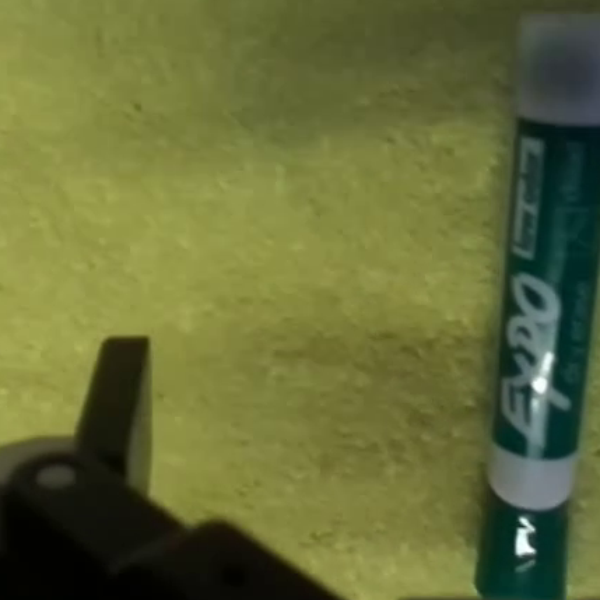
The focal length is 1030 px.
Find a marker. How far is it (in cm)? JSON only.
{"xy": [575, 46], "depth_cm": 18.0}
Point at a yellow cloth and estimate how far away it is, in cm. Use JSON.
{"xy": [165, 88], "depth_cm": 20.2}
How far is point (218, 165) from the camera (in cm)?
20.5
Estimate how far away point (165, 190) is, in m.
0.209
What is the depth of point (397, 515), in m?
0.222
